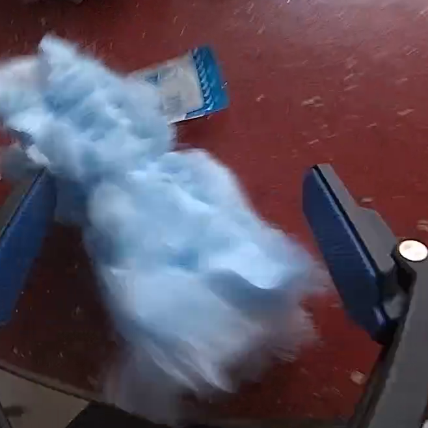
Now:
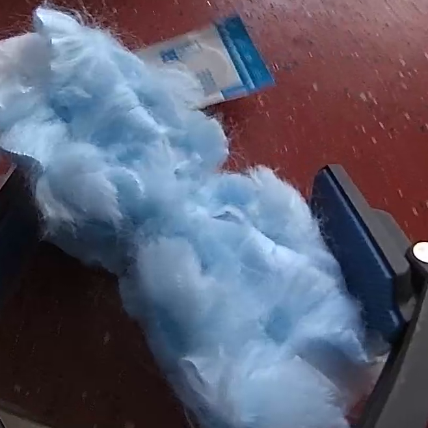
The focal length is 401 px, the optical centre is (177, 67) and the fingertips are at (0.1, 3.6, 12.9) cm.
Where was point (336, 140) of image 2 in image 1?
[280, 144]
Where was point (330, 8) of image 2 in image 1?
[284, 21]
